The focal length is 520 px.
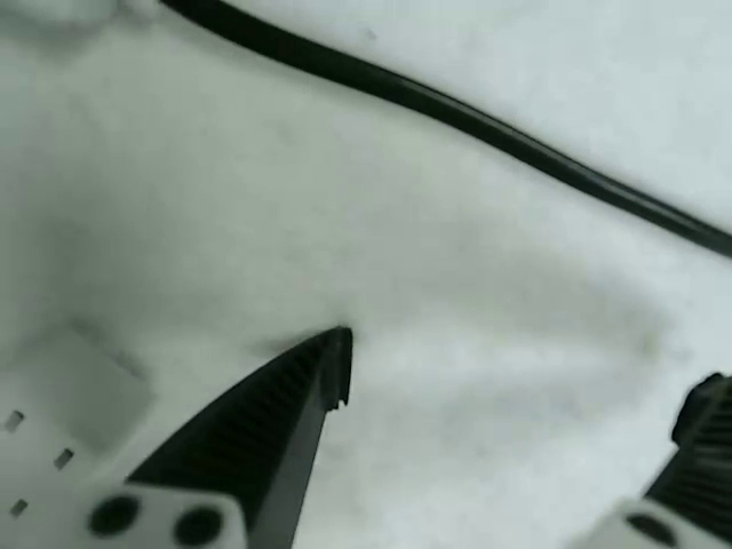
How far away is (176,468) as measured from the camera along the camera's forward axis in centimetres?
8.6

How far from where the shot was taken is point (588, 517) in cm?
17.6

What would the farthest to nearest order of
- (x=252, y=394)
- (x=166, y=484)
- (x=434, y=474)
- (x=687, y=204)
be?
1. (x=434, y=474)
2. (x=687, y=204)
3. (x=252, y=394)
4. (x=166, y=484)

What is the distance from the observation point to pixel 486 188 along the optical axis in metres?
0.136

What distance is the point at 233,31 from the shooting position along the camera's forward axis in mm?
126

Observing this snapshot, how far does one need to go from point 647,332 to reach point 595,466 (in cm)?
4.9

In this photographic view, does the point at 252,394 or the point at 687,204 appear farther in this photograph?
the point at 687,204

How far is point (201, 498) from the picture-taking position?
75 millimetres

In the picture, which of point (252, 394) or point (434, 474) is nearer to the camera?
point (252, 394)

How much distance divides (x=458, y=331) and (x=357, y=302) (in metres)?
0.031

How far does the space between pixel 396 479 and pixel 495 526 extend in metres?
0.040

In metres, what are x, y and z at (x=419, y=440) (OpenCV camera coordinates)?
(0.020, 0.056, 0.168)

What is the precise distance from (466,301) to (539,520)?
0.087 m

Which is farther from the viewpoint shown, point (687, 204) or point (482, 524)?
point (482, 524)

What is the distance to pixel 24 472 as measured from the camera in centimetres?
14.5

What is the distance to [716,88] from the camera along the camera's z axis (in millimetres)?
124

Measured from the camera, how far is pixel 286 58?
12.7 centimetres

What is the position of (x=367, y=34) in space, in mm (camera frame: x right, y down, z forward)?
(2, -56, 126)

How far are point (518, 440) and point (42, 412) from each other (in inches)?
5.52

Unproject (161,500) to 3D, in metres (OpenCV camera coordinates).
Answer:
(-0.028, 0.033, 0.075)

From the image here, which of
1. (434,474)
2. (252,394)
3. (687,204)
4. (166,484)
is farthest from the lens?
(434,474)

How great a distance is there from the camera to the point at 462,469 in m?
0.171

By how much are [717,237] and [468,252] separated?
0.064 m
